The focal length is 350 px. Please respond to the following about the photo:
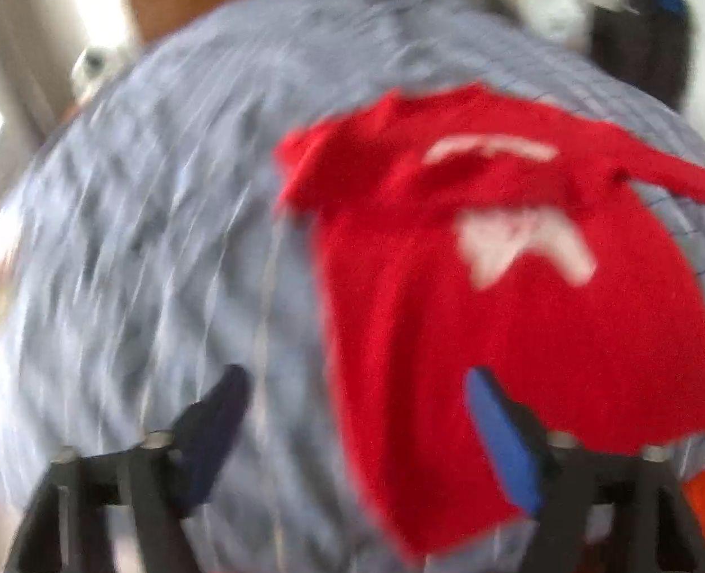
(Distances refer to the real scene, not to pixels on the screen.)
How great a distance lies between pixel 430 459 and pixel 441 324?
89mm

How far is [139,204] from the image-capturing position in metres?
0.358

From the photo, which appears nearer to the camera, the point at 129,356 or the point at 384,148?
the point at 129,356

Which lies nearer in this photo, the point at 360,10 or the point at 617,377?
the point at 617,377

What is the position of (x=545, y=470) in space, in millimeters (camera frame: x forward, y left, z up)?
(63, -45, -44)

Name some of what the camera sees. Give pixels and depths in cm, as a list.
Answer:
- red knit sweater (518, 310): 22.1 cm

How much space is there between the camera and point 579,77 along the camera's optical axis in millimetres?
434

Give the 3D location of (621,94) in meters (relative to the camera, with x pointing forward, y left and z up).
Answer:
(0.401, -0.485, 0.341)

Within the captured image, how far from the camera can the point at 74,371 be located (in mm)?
230

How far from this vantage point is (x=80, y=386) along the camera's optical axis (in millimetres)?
223

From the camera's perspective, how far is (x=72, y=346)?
0.246 meters

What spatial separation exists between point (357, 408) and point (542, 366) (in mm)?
125

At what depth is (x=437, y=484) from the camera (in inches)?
7.08

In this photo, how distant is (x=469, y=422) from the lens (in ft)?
0.634

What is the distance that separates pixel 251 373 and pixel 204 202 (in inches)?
8.20

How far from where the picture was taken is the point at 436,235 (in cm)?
26.6

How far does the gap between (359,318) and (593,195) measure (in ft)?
0.856

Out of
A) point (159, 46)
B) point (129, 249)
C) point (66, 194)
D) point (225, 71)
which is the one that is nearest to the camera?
point (129, 249)
